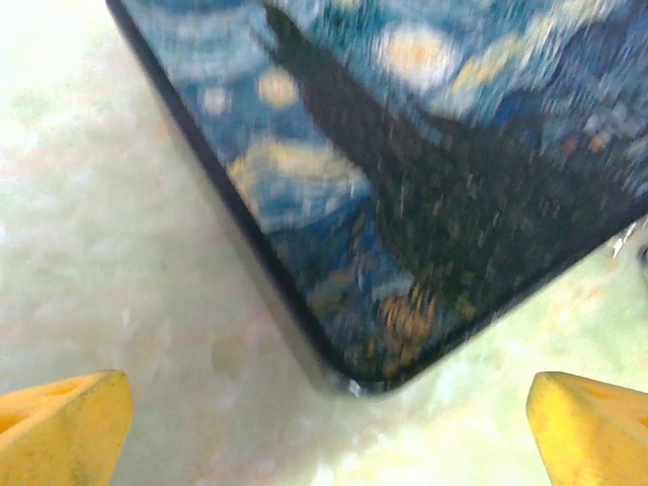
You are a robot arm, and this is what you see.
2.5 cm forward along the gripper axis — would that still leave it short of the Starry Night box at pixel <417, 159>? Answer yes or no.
Yes.
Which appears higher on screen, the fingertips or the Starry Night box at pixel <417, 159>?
The Starry Night box at pixel <417, 159>.
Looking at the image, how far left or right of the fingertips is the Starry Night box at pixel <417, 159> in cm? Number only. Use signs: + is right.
2.8
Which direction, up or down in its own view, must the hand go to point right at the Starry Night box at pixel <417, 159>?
up
